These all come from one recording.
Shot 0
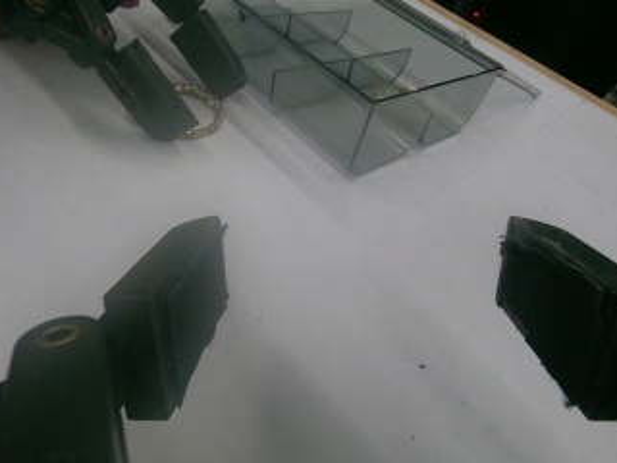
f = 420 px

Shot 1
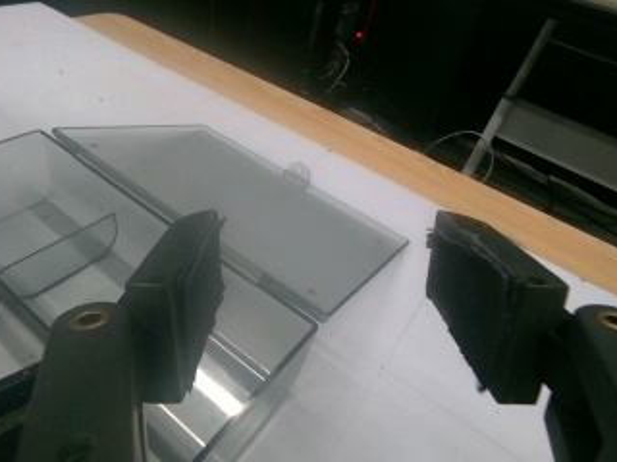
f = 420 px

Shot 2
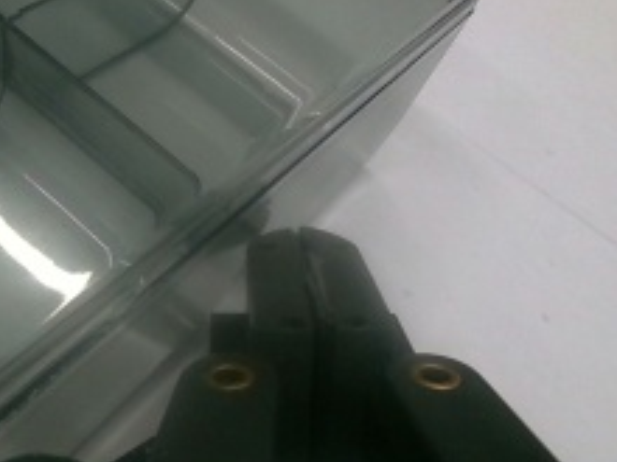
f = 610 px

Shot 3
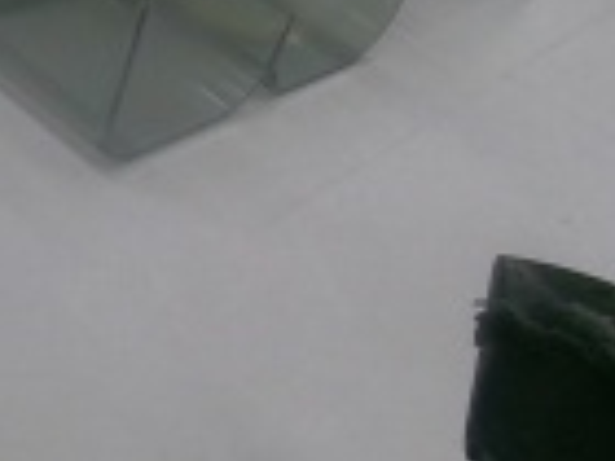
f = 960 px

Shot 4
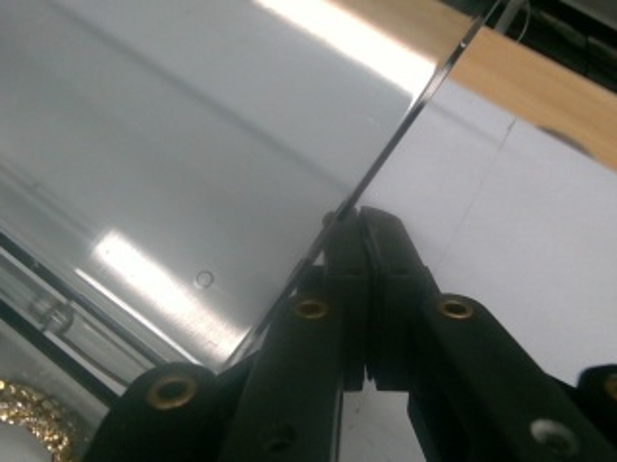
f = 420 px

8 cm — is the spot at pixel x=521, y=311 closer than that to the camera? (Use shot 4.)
no
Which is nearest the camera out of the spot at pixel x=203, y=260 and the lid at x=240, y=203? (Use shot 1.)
I'd say the spot at pixel x=203, y=260.
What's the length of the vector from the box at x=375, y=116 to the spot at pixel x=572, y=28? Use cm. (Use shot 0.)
Estimated: 161.5 cm.
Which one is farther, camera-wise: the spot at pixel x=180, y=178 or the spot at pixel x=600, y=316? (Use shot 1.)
It would be the spot at pixel x=180, y=178.
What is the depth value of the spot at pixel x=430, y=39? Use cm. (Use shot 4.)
The camera is 24.2 cm from the spot at pixel x=430, y=39.
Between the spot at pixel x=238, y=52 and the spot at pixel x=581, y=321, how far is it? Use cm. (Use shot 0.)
It comes to 22.0 cm.
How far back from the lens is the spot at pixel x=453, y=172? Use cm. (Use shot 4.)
It's roughly 16.4 cm from the lens.
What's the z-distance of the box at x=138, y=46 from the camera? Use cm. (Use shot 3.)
It's 18.5 cm away.
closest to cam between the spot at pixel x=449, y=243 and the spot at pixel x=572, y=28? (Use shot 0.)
The spot at pixel x=449, y=243 is closest.
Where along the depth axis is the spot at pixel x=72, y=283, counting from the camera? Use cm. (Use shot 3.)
Around 17.7 cm.
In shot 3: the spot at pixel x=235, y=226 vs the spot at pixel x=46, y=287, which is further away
My answer is the spot at pixel x=235, y=226.
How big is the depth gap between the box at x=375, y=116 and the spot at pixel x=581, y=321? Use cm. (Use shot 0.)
Depth difference is 11.3 cm.
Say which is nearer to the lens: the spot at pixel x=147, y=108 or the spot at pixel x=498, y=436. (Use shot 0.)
The spot at pixel x=498, y=436 is closer.
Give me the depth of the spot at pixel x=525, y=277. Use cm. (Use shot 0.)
That's 8.3 cm.
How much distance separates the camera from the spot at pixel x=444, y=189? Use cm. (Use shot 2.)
It's 15.8 cm away.
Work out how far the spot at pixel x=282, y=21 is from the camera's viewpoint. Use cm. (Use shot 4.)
Estimated at 19.8 cm.
